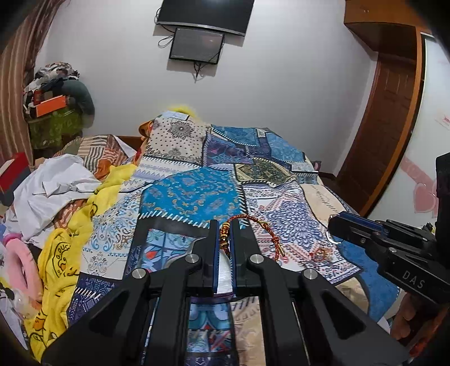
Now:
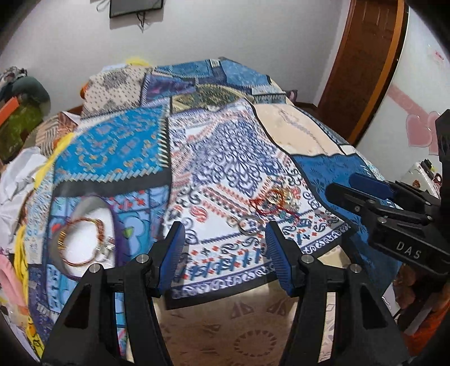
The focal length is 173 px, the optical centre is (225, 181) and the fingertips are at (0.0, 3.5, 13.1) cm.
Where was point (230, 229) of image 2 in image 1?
[300, 268]
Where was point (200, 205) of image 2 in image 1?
[285, 254]
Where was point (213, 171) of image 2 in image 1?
[289, 235]
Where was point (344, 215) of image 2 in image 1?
[356, 263]
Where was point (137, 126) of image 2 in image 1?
[217, 186]
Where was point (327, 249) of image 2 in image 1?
[346, 279]
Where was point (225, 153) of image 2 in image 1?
[294, 224]
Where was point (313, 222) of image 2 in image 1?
[340, 266]
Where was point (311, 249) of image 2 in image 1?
[339, 279]
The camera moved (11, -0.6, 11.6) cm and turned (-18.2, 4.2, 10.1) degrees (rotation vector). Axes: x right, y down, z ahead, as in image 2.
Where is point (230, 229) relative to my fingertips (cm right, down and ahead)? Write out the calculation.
Match in image 1: (300, 268)
Lens distortion: too large to triangulate
Depth by eye ≈ 14.7 cm
Right of the camera = (x - centre x) × depth / focal length = (230 - 225) × 14.7 / 173 = 0.4 cm
Down from the camera = (y - centre y) × depth / focal length = (229 - 181) × 14.7 / 173 = 4.1 cm
From the fingertips = (right, down, depth) - fingertips = (0.4, 4.1, 14.7) - (0.0, 3.5, 13.1) = (0.4, 0.6, 1.6) cm
Is that point where the fingertips would close? maybe
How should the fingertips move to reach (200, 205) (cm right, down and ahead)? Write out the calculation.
Match in image 1: (285, 254)
Lens distortion: too large to triangulate
Depth by eye ≈ 15.8 cm
Right of the camera = (x - centre x) × depth / focal length = (200 - 225) × 15.8 / 173 = -2.3 cm
Down from the camera = (y - centre y) × depth / focal length = (205 - 181) × 15.8 / 173 = 2.2 cm
From the fingertips = (right, down, depth) - fingertips = (-2.3, 2.2, 15.8) - (0.0, 3.5, 13.1) = (-2.3, -1.3, 2.7) cm
Is that point where the fingertips would close? no
